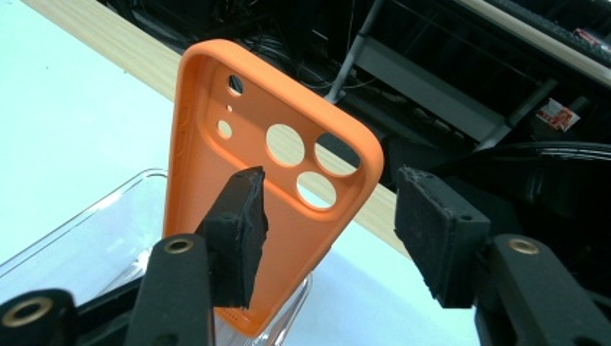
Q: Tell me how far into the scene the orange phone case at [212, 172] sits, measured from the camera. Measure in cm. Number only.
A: 13.3
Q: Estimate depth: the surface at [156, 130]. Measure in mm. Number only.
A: 274
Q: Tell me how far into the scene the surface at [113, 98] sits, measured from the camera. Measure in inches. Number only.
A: 11.1
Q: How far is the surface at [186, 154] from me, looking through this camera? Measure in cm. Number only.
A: 13.3
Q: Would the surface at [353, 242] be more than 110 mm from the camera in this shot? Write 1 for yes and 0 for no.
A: 1
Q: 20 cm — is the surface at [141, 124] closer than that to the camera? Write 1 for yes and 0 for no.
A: 0
